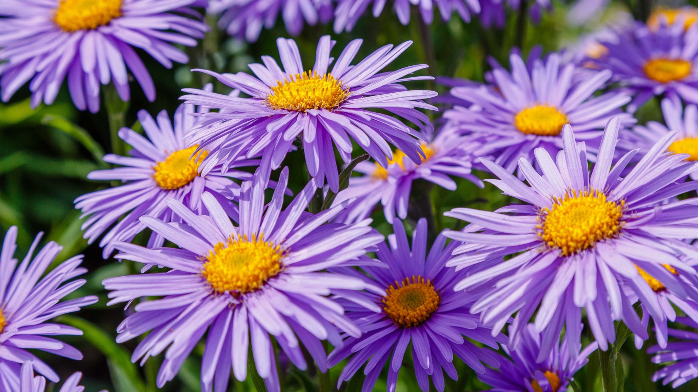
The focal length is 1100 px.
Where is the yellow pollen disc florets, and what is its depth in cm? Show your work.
Location: (580, 221)
Opposite edges: (539, 233), (624, 206)
Size in pixels = √((624 − 539)² + (233 − 206)²) = 89 px
True size ≈ 1.5 cm
Distance = focal length × true size / size in pixels = 1100 × 1.5 / 89 = 18.5 cm
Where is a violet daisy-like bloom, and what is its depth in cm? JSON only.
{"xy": [586, 241], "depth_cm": 17.9}
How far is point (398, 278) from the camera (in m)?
0.205
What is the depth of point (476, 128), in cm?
22.6
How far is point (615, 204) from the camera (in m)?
0.185
